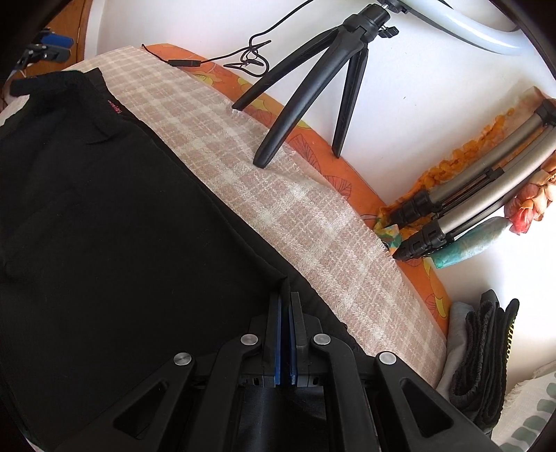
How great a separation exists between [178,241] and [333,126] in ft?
0.82

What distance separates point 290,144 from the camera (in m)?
0.24

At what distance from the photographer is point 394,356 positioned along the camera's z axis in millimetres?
63

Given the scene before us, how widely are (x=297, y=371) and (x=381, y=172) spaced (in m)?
0.27

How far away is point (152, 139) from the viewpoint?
142 mm

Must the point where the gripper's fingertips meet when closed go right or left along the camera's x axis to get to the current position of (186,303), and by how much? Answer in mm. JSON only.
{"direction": "left", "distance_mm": 56}

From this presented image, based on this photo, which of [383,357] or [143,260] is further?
[143,260]

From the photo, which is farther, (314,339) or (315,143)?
(315,143)

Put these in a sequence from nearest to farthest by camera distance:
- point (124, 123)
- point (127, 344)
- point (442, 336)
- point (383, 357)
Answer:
point (383, 357) < point (127, 344) < point (124, 123) < point (442, 336)

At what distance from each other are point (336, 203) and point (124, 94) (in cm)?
28.9

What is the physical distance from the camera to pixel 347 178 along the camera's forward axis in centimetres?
26.2

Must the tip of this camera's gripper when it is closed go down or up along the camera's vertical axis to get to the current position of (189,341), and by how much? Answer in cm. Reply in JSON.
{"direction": "down", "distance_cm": 2.1}

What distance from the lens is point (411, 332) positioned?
7.57 inches

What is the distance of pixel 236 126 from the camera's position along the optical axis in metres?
0.20

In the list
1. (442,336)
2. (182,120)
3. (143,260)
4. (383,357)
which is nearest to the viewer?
(383,357)

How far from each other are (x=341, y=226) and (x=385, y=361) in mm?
153

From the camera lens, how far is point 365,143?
246 millimetres

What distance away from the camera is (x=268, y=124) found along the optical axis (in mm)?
244

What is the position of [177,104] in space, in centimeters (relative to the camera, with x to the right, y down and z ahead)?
(-11.6, -15.5, 18.7)

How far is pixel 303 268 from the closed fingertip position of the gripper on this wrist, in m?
0.04

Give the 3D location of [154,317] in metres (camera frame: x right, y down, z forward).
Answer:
(-0.071, 0.043, 0.102)

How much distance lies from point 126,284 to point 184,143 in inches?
5.23

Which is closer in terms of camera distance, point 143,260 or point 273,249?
point 143,260

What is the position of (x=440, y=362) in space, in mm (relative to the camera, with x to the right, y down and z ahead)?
(222, 167, 198)

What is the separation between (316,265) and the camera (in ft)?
0.57

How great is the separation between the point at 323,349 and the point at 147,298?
0.322 feet

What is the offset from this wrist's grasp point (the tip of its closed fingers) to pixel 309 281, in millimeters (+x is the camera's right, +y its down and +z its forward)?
(22, -6, 34)
